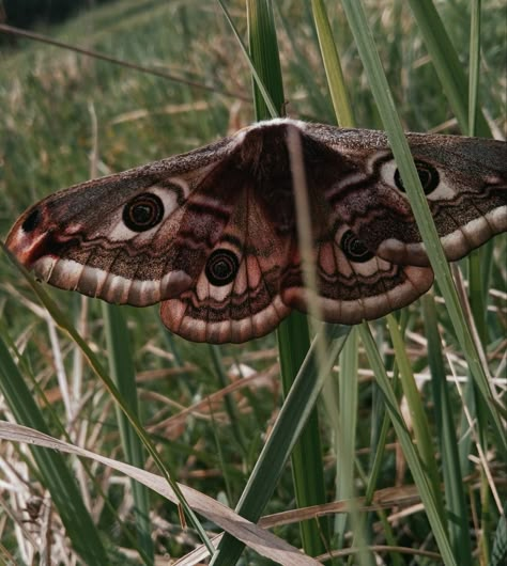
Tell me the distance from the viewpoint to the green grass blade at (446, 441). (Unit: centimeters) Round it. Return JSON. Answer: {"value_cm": 18}
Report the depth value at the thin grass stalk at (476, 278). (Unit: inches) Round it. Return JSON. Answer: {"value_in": 7}
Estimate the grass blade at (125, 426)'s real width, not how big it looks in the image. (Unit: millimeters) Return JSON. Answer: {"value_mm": 3}
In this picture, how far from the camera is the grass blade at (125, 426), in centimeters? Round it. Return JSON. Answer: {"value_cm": 19}
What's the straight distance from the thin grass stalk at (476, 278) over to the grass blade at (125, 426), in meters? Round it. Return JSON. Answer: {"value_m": 0.06}
